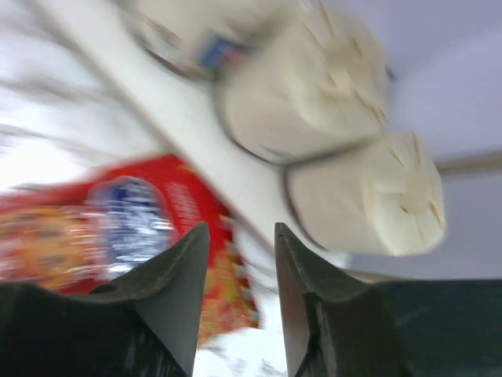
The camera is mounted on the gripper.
How much more must the gripper move forward for its fingers to be level with the cream paper-wrapped cylindrical roll located at <370, 199>?
(A) 2 inches (B) 3 inches
B
The cream paper-wrapped cylindrical roll located at <370, 199>, left or right of the fingertips, and how much?
(A) left: 4 inches (B) right: 4 inches
B
